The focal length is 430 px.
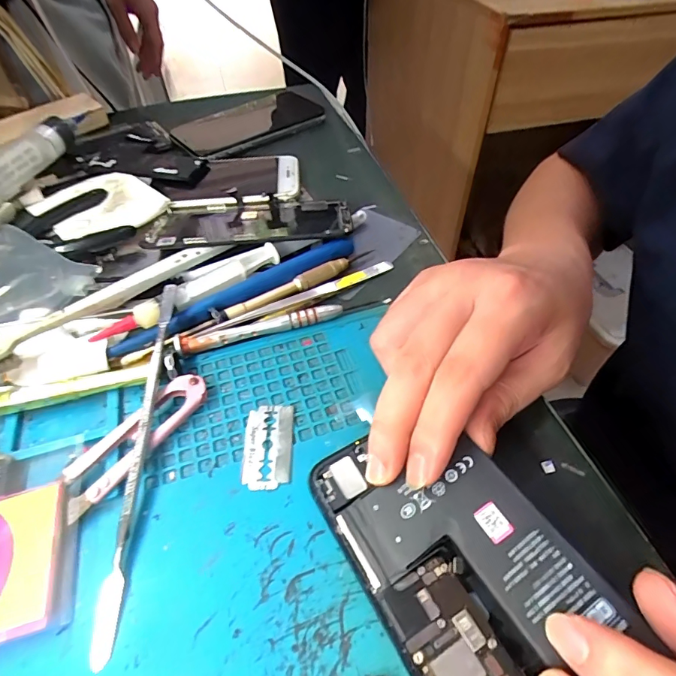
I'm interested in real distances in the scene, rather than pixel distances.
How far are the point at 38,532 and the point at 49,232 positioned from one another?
9.00 inches

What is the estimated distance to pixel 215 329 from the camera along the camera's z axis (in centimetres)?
23.6

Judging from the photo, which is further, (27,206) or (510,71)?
(510,71)

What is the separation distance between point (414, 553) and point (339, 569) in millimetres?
31

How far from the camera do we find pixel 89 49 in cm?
57.1

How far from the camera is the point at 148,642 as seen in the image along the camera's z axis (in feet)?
0.509

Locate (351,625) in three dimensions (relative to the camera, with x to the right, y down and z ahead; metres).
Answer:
(0.005, 0.105, 0.157)

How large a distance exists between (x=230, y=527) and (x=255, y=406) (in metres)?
0.058

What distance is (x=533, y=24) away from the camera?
0.607m

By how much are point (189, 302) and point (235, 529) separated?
0.128 meters

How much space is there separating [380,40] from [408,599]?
1.059 metres

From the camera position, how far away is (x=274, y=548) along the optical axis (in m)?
0.175

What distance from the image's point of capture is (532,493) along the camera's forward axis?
19.1cm

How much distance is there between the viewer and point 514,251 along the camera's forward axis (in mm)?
254

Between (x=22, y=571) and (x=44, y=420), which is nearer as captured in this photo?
(x=22, y=571)

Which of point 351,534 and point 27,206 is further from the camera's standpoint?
point 27,206

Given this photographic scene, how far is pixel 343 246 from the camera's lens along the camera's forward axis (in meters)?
0.281

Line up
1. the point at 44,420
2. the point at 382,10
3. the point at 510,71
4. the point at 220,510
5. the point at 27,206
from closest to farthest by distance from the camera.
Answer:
1. the point at 220,510
2. the point at 44,420
3. the point at 27,206
4. the point at 510,71
5. the point at 382,10

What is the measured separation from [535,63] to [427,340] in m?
0.676

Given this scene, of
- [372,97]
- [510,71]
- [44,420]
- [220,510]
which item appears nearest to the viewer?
[220,510]

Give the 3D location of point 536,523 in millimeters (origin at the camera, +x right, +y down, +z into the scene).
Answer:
(71, 67, 154)

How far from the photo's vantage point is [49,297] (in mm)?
267

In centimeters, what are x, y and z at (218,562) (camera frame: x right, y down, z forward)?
(-4.8, 9.0, 17.2)
